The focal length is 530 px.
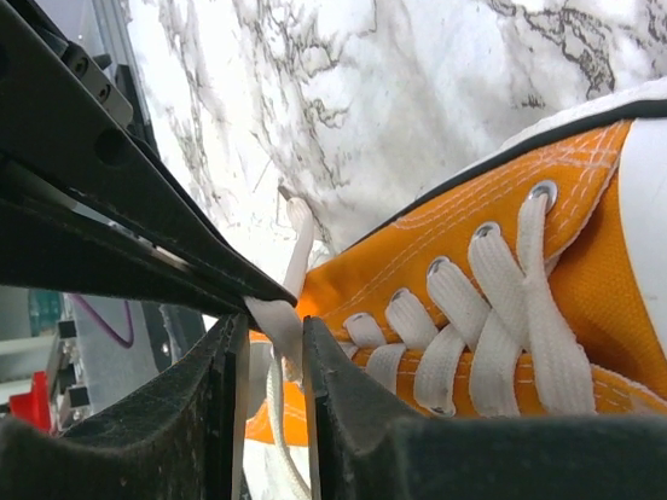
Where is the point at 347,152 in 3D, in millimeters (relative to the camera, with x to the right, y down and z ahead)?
(6, -44, 239)

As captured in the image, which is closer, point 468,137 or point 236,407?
point 236,407

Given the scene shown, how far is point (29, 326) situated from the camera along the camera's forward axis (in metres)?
2.03

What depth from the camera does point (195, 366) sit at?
0.323ft

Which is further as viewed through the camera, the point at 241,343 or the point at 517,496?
the point at 241,343

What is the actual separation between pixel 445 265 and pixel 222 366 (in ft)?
0.22

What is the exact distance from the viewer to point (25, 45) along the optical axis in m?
0.09

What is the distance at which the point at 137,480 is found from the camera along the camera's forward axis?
5.0 centimetres

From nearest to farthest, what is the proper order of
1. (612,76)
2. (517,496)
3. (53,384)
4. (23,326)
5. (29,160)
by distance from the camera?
(517,496), (29,160), (612,76), (53,384), (23,326)

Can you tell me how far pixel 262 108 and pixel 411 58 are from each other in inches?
4.65

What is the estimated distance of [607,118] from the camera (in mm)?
116

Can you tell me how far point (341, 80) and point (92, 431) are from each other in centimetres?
20.3

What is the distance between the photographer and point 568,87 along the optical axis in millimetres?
156

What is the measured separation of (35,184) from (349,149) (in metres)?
0.15

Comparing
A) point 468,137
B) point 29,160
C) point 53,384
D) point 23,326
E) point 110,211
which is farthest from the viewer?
point 23,326

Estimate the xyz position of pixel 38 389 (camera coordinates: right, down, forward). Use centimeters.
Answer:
(-59.7, 28.1, 100.5)

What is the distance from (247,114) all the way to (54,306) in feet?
7.04

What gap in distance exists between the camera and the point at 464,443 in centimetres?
3.3

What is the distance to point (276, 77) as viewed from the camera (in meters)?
0.29

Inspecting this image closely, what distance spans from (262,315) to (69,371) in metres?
0.91

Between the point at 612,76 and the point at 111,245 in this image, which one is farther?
the point at 612,76

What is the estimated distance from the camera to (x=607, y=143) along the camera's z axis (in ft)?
0.37

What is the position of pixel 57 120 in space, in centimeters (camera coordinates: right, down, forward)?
(-5.3, -2.5, 9.7)
